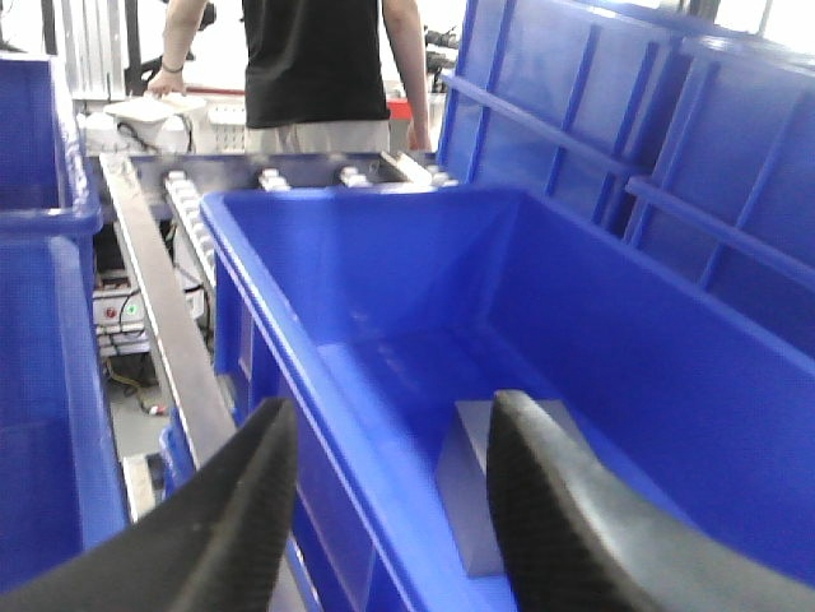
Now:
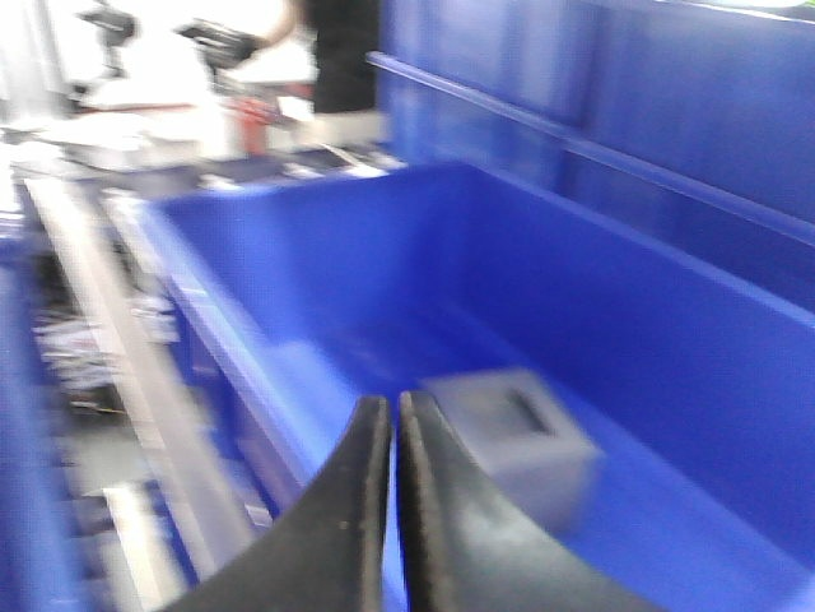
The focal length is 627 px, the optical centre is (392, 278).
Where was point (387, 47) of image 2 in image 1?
[458, 66]
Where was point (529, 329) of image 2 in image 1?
[561, 361]
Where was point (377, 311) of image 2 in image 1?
[413, 323]
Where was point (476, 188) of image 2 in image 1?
[526, 215]
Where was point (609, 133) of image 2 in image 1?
[666, 176]
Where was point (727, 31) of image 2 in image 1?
[798, 92]
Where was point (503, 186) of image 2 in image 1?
[553, 218]
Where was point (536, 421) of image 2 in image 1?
hidden
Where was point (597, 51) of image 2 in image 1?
[664, 94]
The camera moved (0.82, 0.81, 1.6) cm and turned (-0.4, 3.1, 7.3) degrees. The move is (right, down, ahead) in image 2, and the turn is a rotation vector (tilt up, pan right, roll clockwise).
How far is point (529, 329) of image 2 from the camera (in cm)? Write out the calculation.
In image 1: (561, 361)
Lens distortion: small
Corrected for the turn = (561, 361) rotated by (0.4, -3.1, -7.3) degrees = (534, 336)
Shift in y = 336 - 329 = 7 px, too small to triangulate
Estimated depth: about 63.8 cm
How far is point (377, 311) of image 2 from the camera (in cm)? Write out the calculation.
In image 1: (413, 323)
Lens distortion: small
Corrected for the turn = (413, 323) rotated by (0.4, -3.1, -7.3) degrees = (384, 318)
Shift in x = 384 - 377 = 7 px, too small to triangulate
Estimated depth: about 68.0 cm
